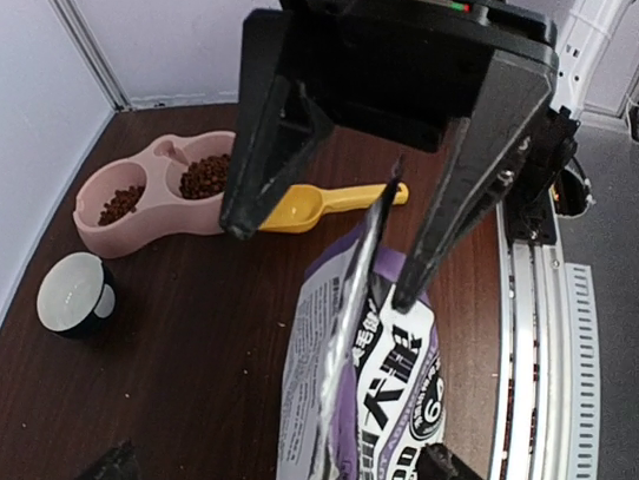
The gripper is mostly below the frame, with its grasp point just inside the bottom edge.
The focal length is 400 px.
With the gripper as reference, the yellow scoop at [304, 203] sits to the right.
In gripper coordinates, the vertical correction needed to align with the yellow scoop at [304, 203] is 4 centimetres down.
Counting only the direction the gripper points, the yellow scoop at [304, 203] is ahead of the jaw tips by 40 centimetres.
